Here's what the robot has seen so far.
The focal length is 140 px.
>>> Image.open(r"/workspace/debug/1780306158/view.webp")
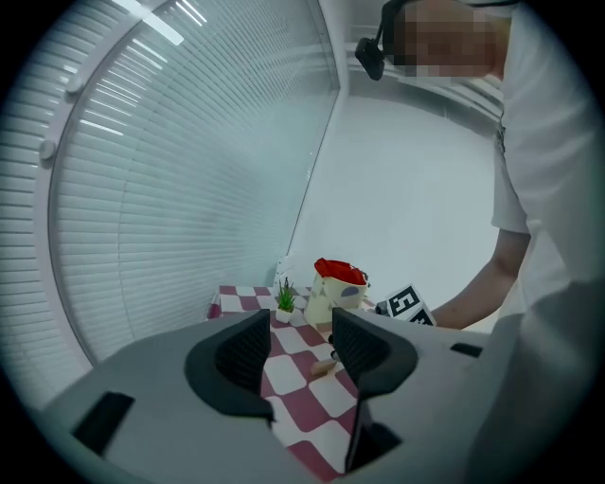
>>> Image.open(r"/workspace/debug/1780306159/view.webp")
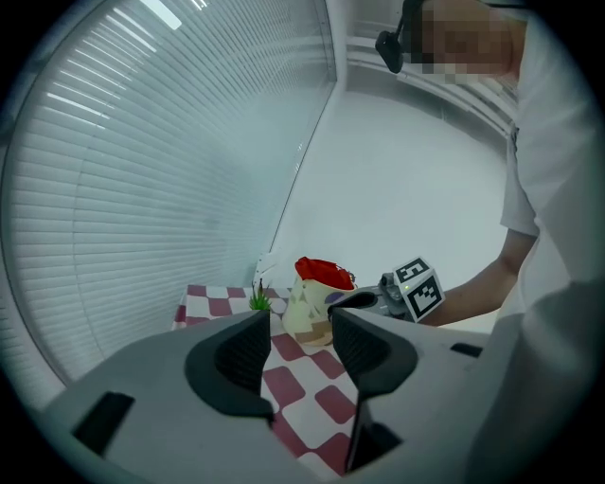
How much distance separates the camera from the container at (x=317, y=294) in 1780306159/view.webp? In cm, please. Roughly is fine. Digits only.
33
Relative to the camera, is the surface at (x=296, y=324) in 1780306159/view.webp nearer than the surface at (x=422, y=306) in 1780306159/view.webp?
No.
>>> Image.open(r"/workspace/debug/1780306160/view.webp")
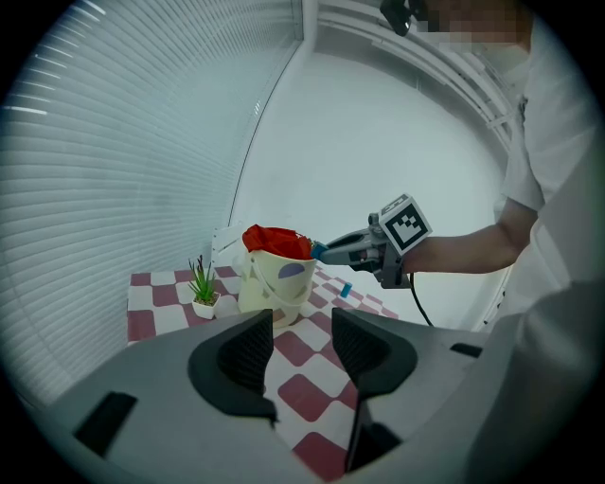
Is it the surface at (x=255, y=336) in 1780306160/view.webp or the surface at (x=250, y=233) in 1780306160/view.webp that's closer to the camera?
surface at (x=255, y=336) in 1780306160/view.webp
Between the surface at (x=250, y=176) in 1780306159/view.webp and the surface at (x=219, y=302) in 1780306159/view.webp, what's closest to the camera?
surface at (x=219, y=302) in 1780306159/view.webp
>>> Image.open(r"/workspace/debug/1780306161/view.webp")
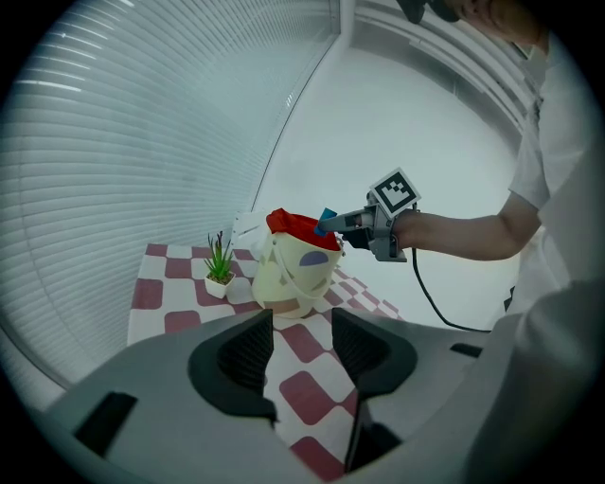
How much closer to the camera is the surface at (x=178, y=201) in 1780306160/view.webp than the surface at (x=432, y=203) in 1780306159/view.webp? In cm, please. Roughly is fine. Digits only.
27
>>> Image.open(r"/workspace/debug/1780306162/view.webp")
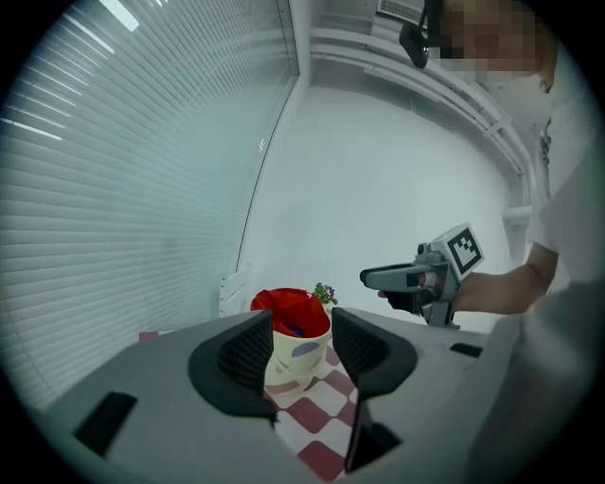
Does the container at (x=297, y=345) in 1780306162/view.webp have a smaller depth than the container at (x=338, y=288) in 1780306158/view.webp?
Yes.
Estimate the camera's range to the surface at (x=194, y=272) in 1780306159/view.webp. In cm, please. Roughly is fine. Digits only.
44
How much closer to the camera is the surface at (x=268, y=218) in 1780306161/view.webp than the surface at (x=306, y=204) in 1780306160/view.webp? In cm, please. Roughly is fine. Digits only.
74
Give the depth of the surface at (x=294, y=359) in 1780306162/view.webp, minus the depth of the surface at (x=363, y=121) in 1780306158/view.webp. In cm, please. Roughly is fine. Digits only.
-61
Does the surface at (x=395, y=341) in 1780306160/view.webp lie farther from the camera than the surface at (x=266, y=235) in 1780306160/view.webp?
No.
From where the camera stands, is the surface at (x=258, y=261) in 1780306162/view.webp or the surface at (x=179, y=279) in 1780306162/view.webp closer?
surface at (x=179, y=279) in 1780306162/view.webp
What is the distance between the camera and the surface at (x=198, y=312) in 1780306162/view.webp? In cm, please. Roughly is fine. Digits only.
54
